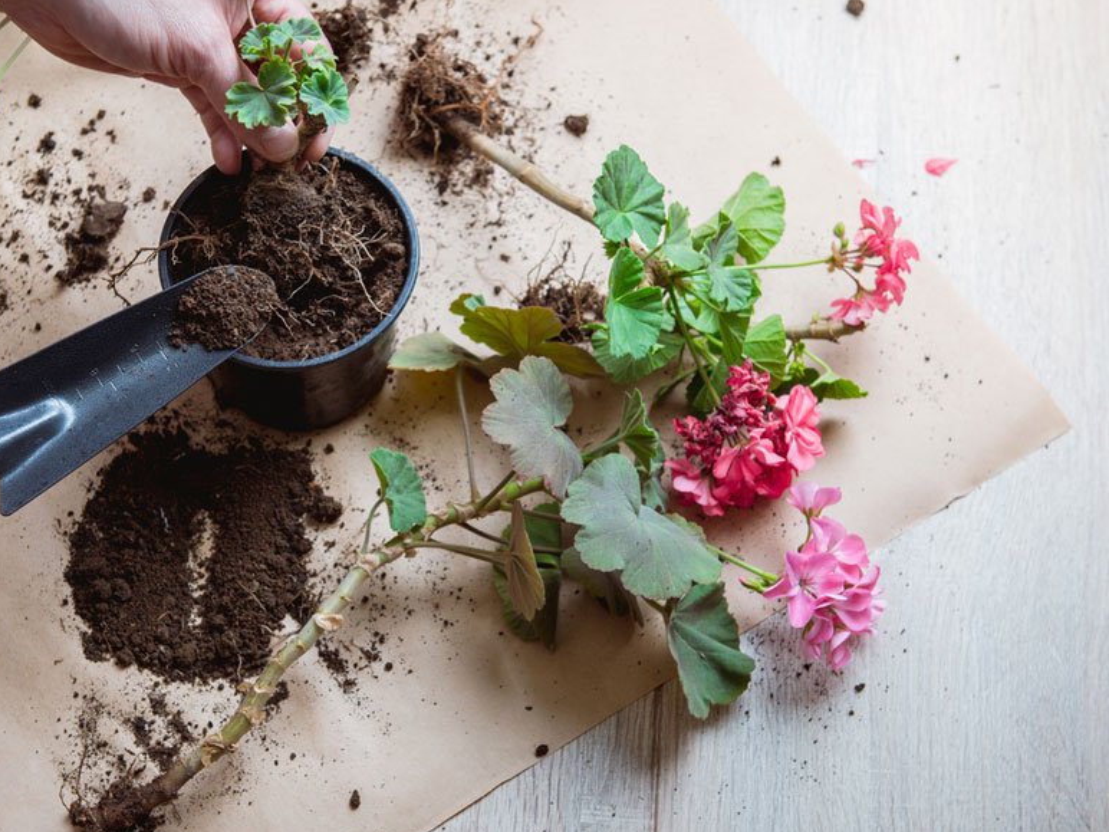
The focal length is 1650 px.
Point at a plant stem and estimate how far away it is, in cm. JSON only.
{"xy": [315, 632], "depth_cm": 76.9}
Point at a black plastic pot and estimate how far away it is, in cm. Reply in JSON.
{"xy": [321, 372], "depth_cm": 77.9}
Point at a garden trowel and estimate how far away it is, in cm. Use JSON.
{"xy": [69, 398], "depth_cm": 75.6}
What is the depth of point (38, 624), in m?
0.823
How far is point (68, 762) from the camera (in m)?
0.805
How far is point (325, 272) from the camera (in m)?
0.773
